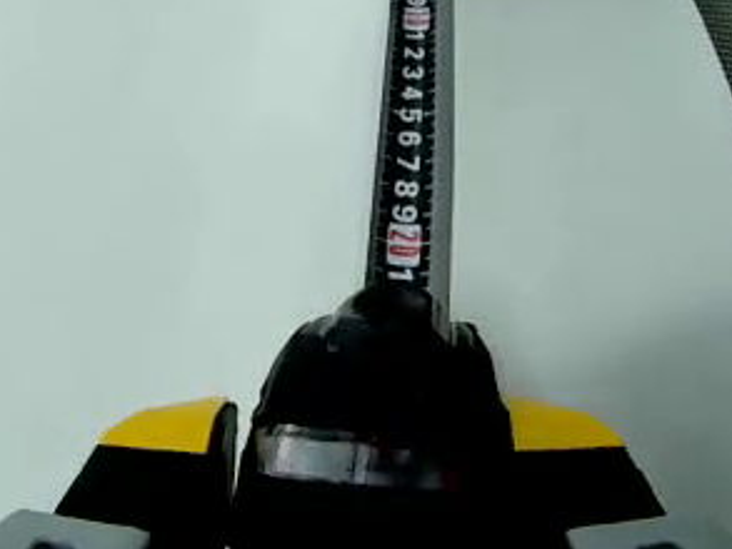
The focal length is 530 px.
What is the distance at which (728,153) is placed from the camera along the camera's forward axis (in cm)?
18.3

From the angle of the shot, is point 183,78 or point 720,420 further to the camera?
point 183,78

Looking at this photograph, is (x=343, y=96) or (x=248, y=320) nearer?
(x=248, y=320)

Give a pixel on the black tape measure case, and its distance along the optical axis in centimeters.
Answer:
[361, 512], 7.5 centimeters

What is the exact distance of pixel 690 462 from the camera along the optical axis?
0.489 ft

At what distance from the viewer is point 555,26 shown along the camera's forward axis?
0.702ft

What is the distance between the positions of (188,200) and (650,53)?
0.215 meters

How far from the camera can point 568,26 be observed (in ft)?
0.699

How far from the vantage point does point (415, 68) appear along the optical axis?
20.5 centimetres

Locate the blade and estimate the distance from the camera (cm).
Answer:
[413, 88], 20.2 cm

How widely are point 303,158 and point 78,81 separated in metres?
0.137

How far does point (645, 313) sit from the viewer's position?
168 mm

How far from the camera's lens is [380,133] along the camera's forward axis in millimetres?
199

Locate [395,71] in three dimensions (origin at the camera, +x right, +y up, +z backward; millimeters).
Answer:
(12, 83, -206)

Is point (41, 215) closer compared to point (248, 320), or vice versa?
point (248, 320)

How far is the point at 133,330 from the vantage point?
182 millimetres

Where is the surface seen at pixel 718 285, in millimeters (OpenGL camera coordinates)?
(131, -11, -167)

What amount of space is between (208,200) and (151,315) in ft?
0.164

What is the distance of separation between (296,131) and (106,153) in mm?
88
